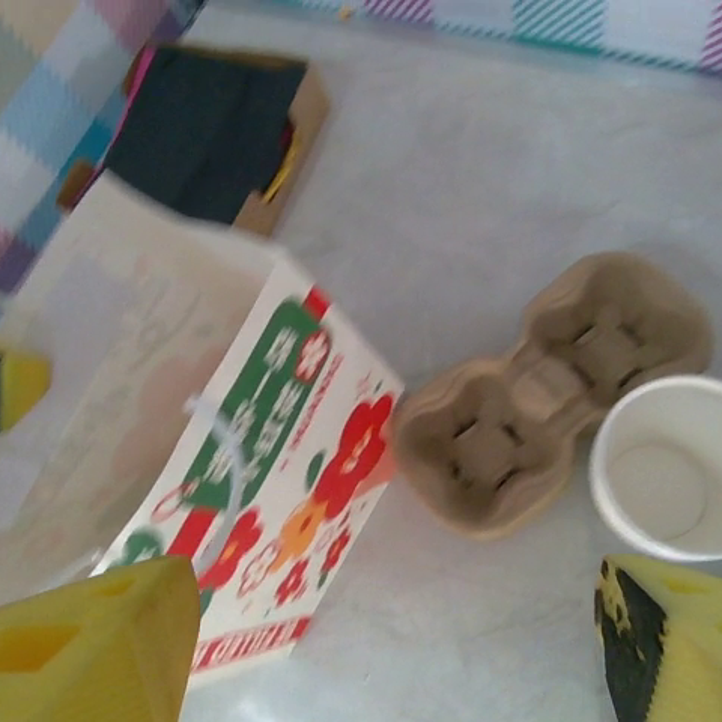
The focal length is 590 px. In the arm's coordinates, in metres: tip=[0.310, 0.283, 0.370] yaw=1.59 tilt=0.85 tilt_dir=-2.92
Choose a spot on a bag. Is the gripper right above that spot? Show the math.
Bag: at (273, 452)
Where the gripper would land: (503, 589)
Gap right in the picture: about -0.097 m
Gap up in the picture: about 0.063 m
Picture right, in the arm's axes = (cos(yaw), sin(yaw)) = (cos(1.59), sin(1.59)) = (-0.019, 1.000)
Picture up, in the arm's axes = (-sin(yaw), cos(yaw)) = (-1.000, -0.019)
Move = gap right * picture right + gap up * picture up = -0.097 * (-0.019, 1.000) + 0.063 * (-1.000, -0.019) = (-0.061, -0.098) m
Target = tip + move = (0.310, 0.283) + (-0.061, -0.098) = (0.249, 0.185) m
Length of the move = sqrt((-0.061)^2 + (-0.098)^2) = 0.115 m
Lined up (within 0.02 m)? 0.115 >= 0.02, so no
